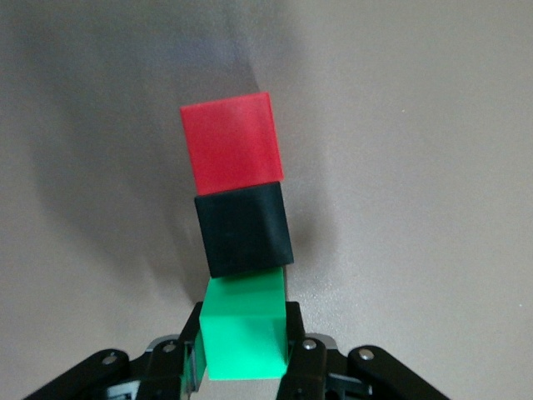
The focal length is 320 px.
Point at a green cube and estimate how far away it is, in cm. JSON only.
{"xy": [243, 317], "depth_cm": 12.5}
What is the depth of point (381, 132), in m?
0.163
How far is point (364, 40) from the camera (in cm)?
15.6
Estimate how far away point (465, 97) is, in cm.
16.3
